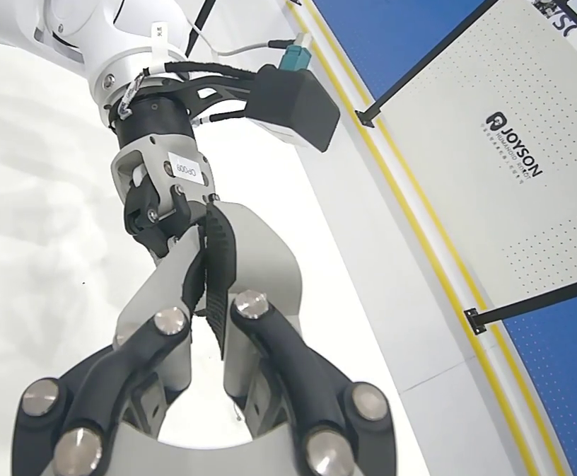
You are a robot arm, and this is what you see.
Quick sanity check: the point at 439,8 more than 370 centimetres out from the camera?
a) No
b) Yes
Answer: a
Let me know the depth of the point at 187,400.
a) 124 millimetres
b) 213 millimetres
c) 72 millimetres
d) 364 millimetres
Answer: d
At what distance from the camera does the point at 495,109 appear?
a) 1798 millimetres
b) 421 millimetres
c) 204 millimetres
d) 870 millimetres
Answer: a
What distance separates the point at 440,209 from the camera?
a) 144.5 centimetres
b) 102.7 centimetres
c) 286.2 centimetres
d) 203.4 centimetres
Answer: d
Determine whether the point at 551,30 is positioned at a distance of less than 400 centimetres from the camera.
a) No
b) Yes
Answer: b
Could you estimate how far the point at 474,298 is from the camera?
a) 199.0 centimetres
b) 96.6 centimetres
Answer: a
